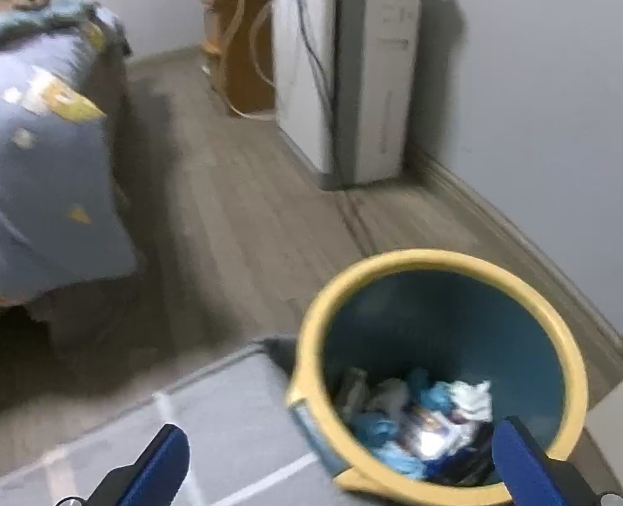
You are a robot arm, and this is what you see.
range to the blue face mask at column 386, row 443 (cm) = 36
distance camera to the spot at pixel column 205, row 219 (cm) = 90
the spot at pixel column 210, row 320 observed depth (cm) = 67
which nearer the spot at pixel column 548, row 342 or the white appliance at column 355, row 70 = spot at pixel column 548, row 342
